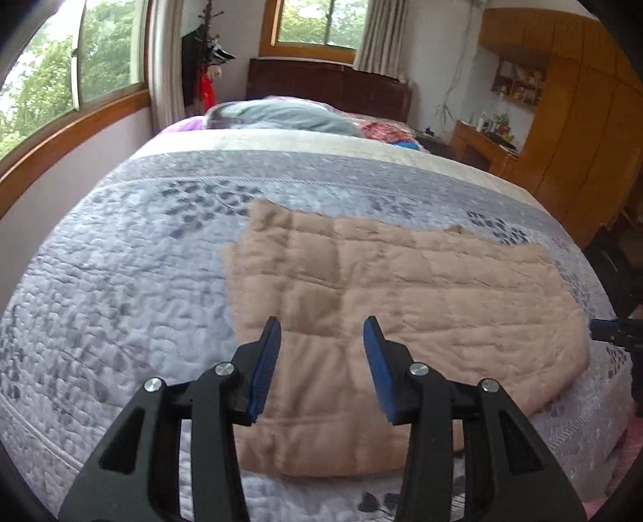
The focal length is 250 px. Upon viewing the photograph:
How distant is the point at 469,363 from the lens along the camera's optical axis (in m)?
0.17

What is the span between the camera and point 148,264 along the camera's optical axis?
0.25 meters

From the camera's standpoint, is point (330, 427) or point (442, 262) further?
point (442, 262)

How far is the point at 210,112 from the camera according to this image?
79.3cm

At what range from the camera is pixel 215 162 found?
44.9 centimetres

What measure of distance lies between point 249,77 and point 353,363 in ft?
9.10

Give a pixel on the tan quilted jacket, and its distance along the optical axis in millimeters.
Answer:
(402, 297), 210 millimeters

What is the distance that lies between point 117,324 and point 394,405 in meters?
0.27

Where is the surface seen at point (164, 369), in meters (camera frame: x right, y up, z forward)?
(-0.141, -0.094, 0.171)

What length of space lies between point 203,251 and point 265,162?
273 mm

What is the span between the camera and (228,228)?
12.27 inches

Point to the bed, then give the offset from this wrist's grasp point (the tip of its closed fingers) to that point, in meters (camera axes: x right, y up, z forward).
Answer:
[121,281], offset (-0.243, 0.013, 0.093)

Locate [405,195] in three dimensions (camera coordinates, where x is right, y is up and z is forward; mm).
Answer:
(159, 132, 446)

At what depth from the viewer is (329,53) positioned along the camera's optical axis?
6.051 feet

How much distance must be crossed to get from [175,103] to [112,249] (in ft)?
5.60

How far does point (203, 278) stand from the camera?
0.817 feet

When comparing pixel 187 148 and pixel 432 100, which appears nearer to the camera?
pixel 187 148

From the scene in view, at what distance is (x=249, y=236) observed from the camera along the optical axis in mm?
229
